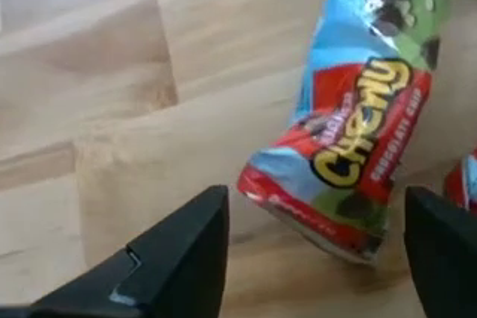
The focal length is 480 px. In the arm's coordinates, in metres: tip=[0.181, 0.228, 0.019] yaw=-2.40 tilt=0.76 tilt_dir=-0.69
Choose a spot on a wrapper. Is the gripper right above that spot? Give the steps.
Wrapper: at (316, 178)
Where the gripper would land: (317, 206)
Gap right in the picture ≈ 0.001 m
Gap up in the picture ≈ 0.004 m
Picture right, in the arm's axes = (cos(yaw), sin(yaw)) = (cos(-2.40), sin(-2.40)) = (-0.737, -0.675)
Picture up, in the arm's axes = (-sin(yaw), cos(yaw)) = (0.675, -0.737)
Move = gap right × picture right + gap up × picture up = 0.001 × (-0.737, -0.675) + 0.004 × (0.675, -0.737) = (0.002, -0.004) m
Goal = tip + move = (0.181, 0.228) + (0.002, -0.004) = (0.183, 0.224) m
Length of the move = √(0.002² + (-0.004)²) = 0.004 m
Lined up (within 0.02 m)? 0.004 < 0.02, so yes
